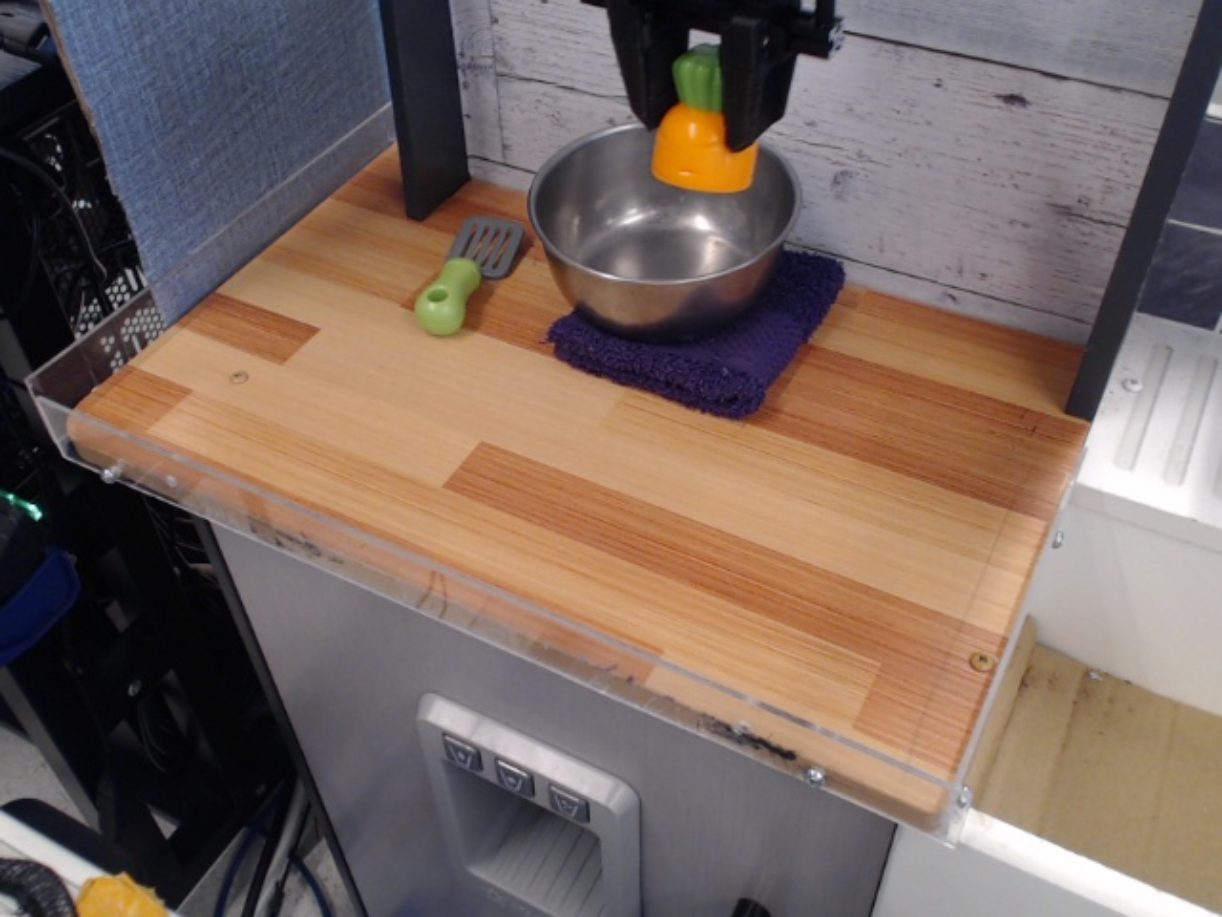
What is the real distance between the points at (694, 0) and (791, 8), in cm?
3.5
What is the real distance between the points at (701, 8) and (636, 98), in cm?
4.5
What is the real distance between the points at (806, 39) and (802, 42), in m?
0.002
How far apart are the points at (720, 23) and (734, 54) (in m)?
0.015
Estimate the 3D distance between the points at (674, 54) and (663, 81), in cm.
1.1
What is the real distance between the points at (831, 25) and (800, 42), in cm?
1.1
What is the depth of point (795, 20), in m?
0.380
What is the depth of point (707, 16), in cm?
39.8
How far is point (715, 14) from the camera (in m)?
0.395
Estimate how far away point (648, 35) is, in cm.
41.6
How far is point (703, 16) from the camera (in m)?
0.399
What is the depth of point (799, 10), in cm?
38.5
